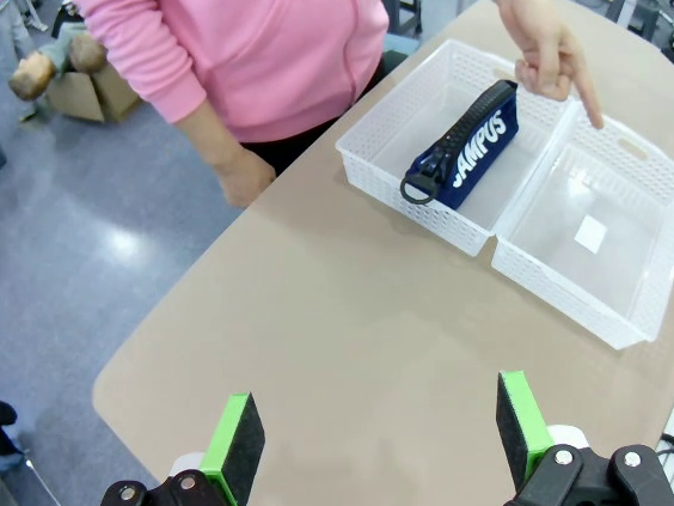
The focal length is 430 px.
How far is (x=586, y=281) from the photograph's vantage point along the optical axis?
479 mm

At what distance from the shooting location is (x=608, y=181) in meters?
0.549

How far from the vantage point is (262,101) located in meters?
0.608

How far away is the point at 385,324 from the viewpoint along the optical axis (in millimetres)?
477

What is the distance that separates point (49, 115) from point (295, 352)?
8.433ft

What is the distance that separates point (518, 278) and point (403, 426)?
21.3 cm

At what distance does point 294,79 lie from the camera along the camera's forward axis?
23.60 inches

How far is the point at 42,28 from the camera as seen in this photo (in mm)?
2724

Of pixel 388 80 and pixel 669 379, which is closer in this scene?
pixel 669 379

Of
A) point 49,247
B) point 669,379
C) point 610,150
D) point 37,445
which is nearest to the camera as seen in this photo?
point 669,379

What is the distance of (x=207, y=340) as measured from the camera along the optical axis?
1.580 feet

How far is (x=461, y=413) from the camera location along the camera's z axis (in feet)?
1.393

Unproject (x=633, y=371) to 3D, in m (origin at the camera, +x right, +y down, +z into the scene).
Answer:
(0.358, 0.139, 0.423)

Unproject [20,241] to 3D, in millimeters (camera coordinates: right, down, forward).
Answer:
(-1529, -75, 1711)

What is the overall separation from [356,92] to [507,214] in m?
0.396

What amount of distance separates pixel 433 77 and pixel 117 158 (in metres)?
1.764

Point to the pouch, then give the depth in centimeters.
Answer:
(463, 145), 48.8 centimeters

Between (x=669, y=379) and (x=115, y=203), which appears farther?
(x=115, y=203)
